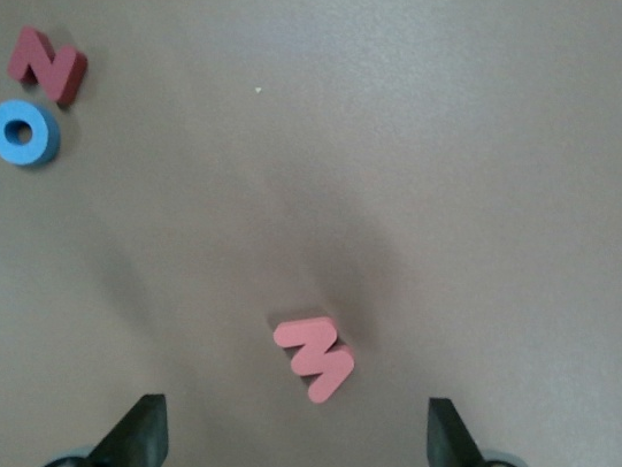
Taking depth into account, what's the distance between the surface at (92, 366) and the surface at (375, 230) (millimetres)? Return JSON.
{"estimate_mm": 138}
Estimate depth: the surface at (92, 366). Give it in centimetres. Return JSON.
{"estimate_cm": 19.9}
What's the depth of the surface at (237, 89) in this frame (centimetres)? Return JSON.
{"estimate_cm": 17.9}
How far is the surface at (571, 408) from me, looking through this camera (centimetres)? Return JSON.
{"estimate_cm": 17.9}
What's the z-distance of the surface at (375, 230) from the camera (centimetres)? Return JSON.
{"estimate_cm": 18.0}
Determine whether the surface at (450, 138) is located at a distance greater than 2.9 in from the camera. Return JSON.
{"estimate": true}
